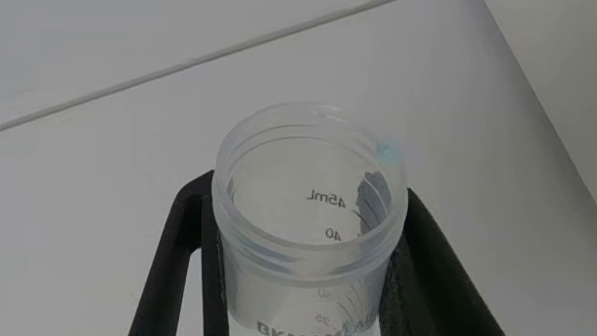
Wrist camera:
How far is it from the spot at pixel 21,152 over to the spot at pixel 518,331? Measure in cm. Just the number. 30
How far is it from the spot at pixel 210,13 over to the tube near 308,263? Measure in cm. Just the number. 32
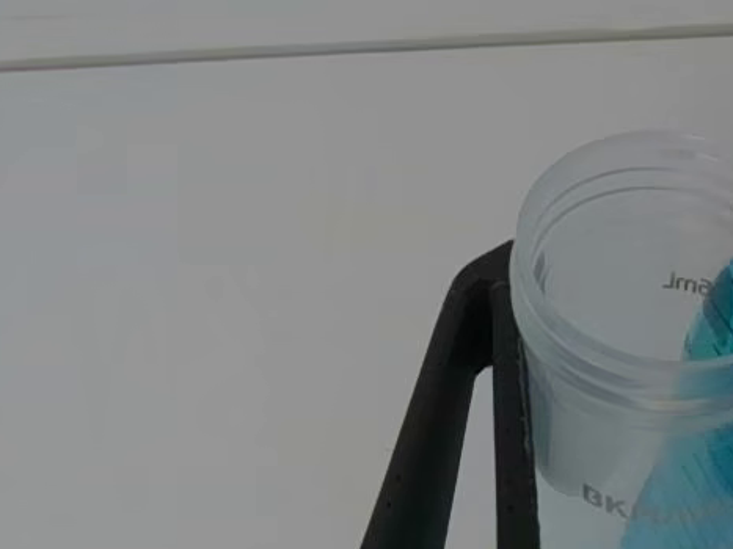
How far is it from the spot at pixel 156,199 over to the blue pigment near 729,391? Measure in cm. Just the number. 29
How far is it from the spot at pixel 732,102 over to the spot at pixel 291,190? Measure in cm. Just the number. 17
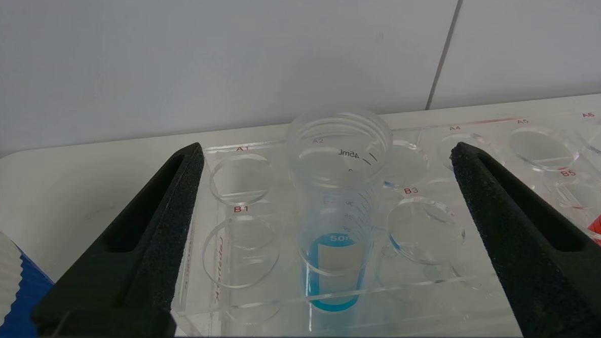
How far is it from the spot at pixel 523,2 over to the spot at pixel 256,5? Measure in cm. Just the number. 19
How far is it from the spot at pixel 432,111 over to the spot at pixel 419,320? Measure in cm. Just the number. 19
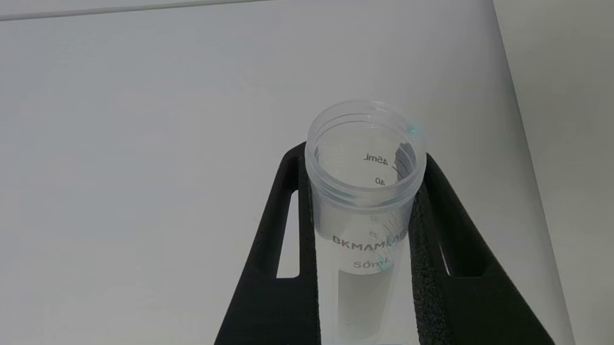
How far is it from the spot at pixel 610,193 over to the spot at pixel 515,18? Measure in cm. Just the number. 17
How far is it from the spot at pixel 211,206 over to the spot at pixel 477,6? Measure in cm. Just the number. 31
